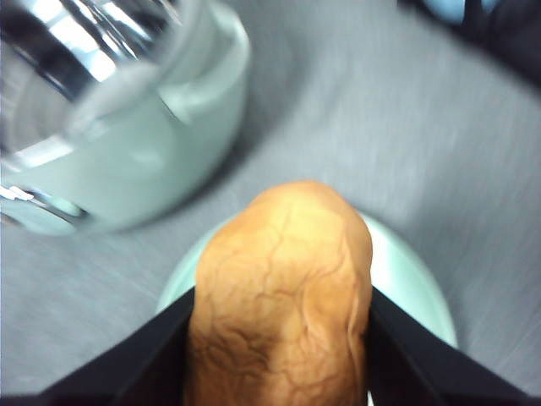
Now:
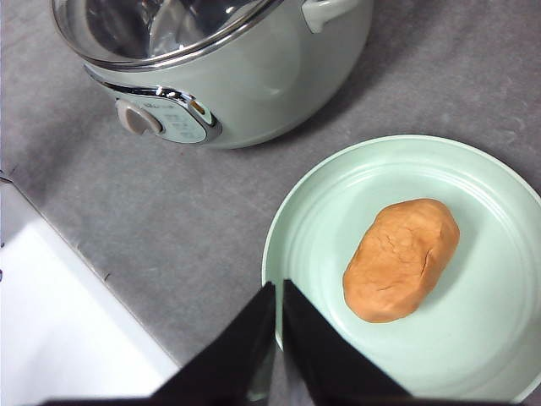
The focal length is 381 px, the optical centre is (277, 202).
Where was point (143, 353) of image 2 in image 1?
out of view
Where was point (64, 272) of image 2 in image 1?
out of view
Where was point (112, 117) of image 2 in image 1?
out of view
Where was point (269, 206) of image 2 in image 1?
[159, 289]
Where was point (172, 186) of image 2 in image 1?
[45, 276]
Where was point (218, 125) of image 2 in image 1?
[88, 215]
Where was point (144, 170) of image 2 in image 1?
[11, 259]
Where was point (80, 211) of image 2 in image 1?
out of view
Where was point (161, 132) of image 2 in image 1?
[20, 225]
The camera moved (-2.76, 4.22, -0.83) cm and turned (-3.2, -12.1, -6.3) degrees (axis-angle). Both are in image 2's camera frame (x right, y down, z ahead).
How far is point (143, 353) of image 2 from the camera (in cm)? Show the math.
Same point in image 1: out of view, so can't triangulate
Depth: about 33.5 cm
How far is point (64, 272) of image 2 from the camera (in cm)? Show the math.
Same point in image 1: out of view, so can't triangulate
Depth: about 39.4 cm
